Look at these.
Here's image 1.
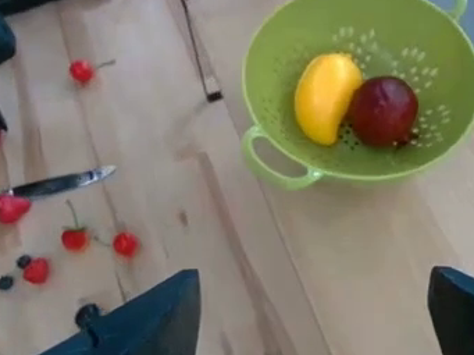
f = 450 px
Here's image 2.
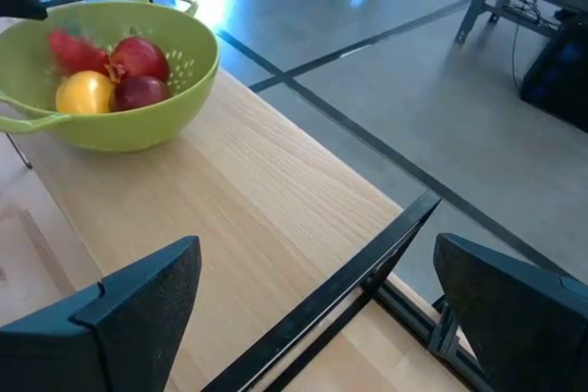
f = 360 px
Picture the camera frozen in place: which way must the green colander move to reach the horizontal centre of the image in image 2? right
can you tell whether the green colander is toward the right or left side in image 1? right
